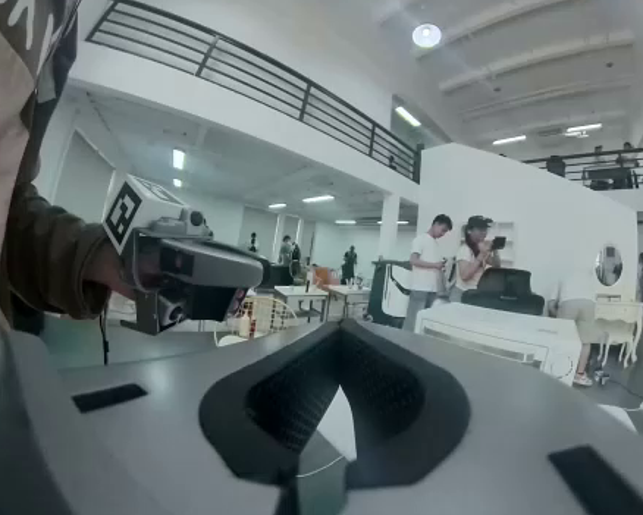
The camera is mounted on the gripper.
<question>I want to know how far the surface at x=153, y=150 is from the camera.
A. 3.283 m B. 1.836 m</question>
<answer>A</answer>
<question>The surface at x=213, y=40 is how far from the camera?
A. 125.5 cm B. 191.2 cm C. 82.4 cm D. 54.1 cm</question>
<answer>B</answer>
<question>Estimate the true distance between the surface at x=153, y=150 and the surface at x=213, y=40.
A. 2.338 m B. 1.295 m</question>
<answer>A</answer>
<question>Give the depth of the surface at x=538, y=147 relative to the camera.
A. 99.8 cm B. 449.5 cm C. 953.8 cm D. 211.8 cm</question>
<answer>B</answer>
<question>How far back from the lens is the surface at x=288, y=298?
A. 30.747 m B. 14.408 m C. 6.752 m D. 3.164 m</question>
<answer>D</answer>
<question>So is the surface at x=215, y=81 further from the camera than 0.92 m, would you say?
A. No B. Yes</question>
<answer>B</answer>
